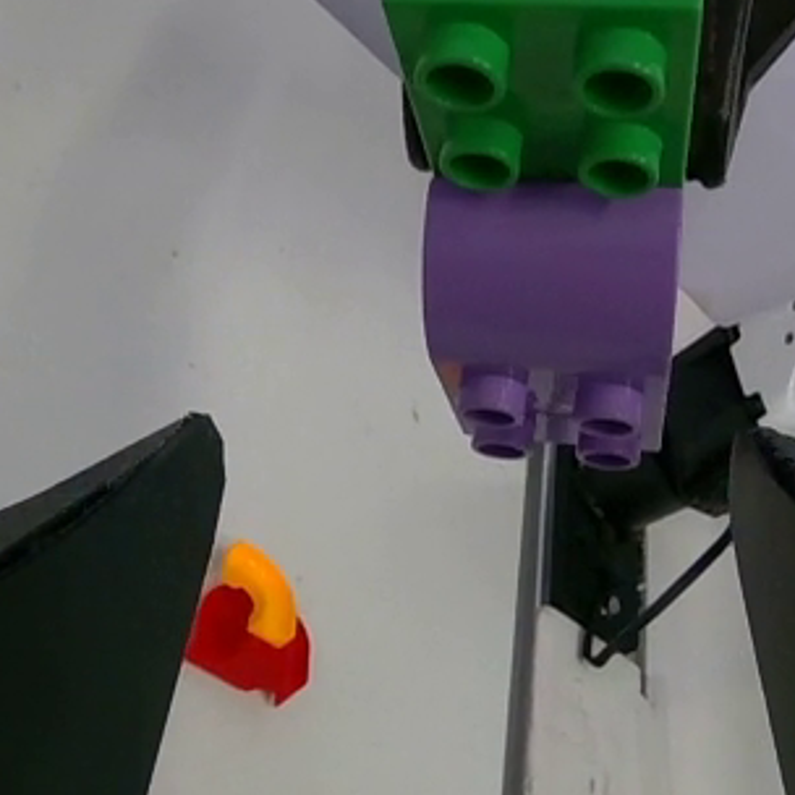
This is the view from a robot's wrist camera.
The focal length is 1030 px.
### Taking min over x of the image's centre point and the purple lego at <547, 275>, which would be picked, the object or the centre?
Options: the centre | the object
the centre

### If I push the purple lego at <547, 275> from its left side, will it move away from the centre or toward the centre of the photo?
Options: toward the centre | away from the centre
away from the centre

### Should the camera swing left or right to carry the green brick at <547, 45> away from the centre of the view?
Options: left | right
left

